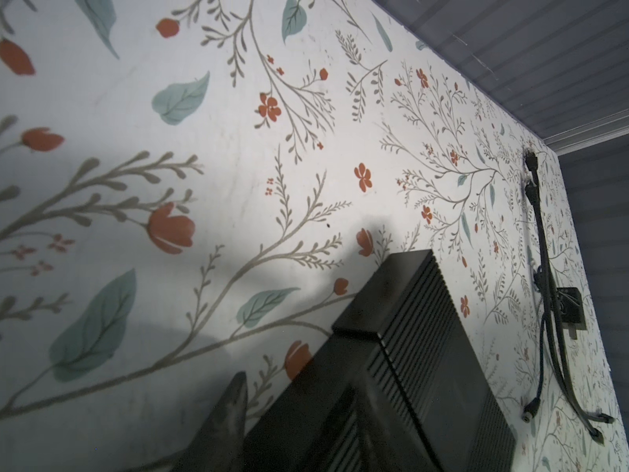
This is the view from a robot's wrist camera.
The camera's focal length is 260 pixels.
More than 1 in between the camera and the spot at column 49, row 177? yes
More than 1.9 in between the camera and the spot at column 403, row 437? yes
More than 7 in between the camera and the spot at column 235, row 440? no
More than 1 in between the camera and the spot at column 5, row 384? yes
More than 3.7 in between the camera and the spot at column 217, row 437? no
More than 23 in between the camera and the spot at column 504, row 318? no
